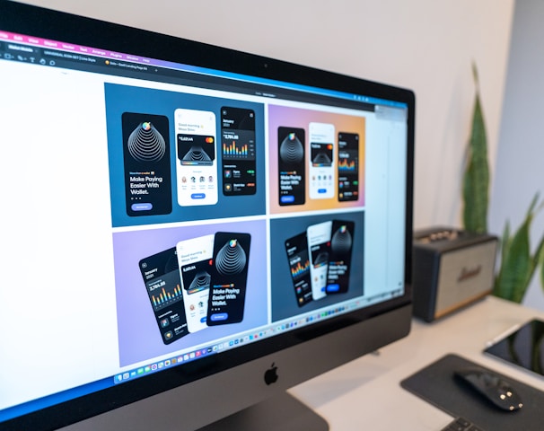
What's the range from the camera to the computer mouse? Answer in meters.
0.578 m
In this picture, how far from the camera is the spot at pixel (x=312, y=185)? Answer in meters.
0.523 m
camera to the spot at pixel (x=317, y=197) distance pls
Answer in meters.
0.529 m
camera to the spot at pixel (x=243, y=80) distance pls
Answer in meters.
0.454 m
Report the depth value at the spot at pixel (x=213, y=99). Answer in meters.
0.438 m
